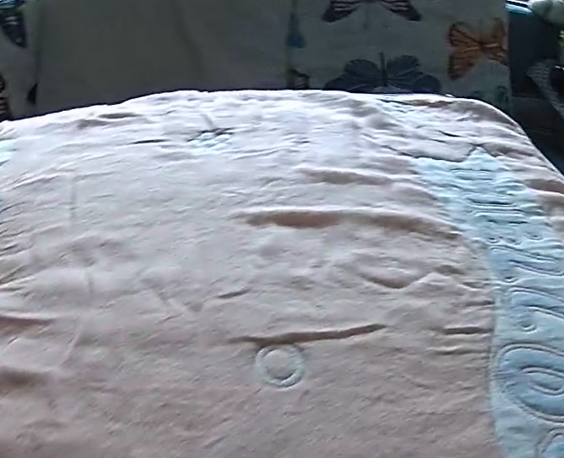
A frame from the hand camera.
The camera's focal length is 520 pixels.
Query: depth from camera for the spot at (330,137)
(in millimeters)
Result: Close to 489 mm.
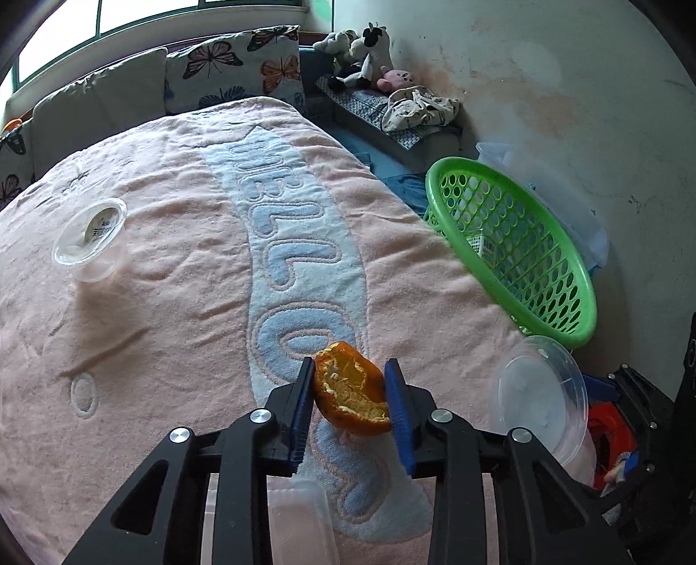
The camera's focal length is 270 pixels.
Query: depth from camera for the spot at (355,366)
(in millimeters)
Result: Close to 117 mm.
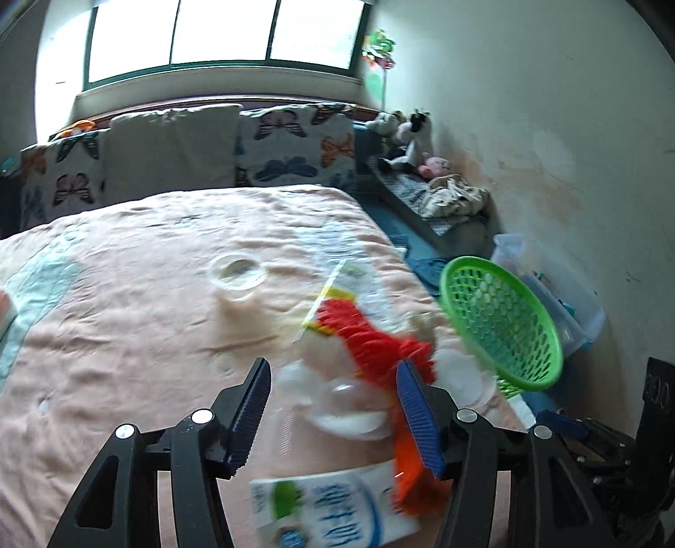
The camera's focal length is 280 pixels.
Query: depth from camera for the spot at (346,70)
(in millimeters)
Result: Close to 1735 mm.
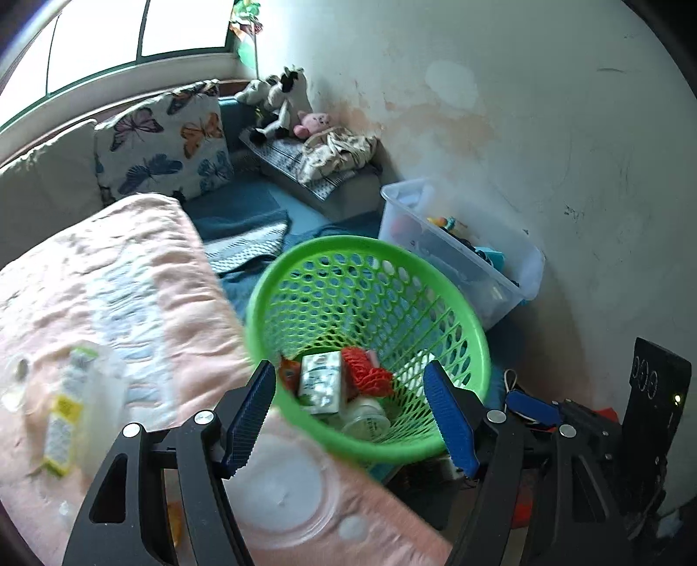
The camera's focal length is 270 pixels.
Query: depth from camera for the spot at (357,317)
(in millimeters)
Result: Close to 440 mm.
